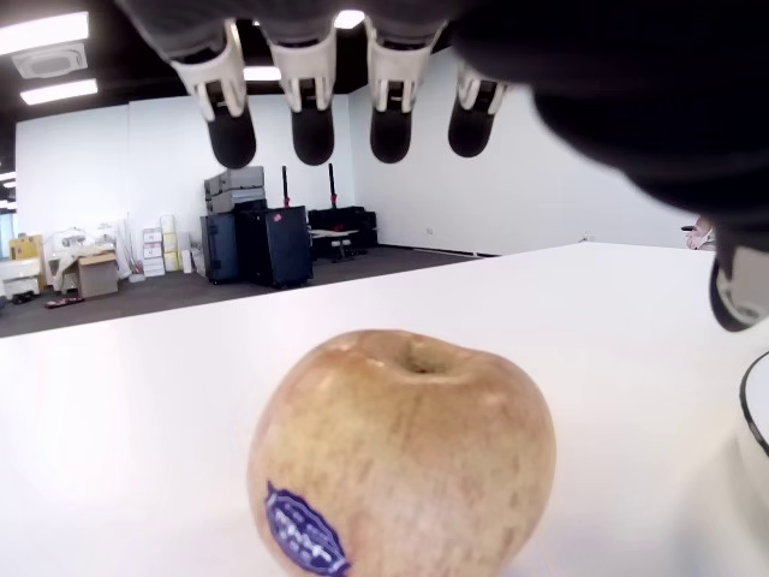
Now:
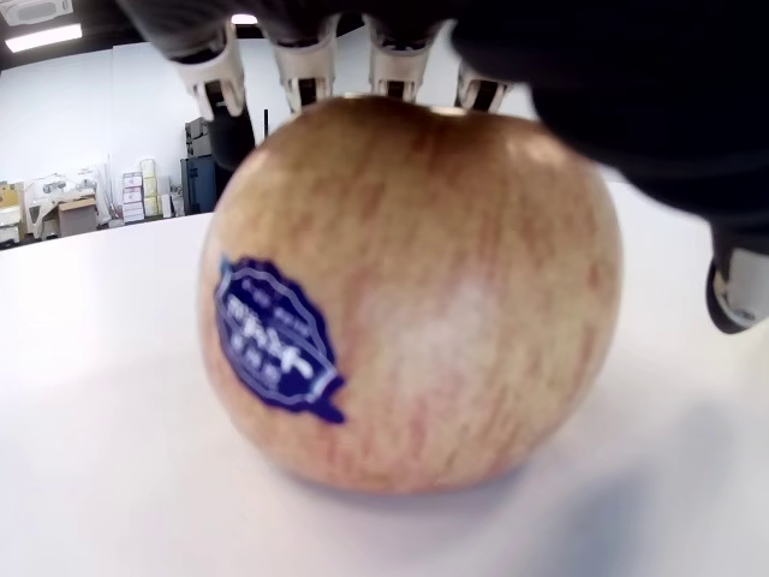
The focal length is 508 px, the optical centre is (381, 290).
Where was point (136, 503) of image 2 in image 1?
out of view
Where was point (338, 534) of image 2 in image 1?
out of view
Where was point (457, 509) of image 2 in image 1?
out of view
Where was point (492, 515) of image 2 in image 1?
out of view
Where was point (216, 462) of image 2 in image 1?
out of view
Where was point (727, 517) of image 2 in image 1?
out of view
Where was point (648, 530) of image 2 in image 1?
out of view
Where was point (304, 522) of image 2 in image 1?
out of view
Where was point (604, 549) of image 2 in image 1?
out of view
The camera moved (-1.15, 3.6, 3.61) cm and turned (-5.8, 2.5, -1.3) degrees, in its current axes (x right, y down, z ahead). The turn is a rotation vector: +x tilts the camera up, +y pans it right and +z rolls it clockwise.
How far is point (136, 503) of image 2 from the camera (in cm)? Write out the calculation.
In image 1: out of view, so can't triangulate
Estimated depth: about 9.1 cm
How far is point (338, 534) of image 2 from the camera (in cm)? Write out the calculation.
In image 1: out of view, so can't triangulate
Estimated depth: about 8.6 cm
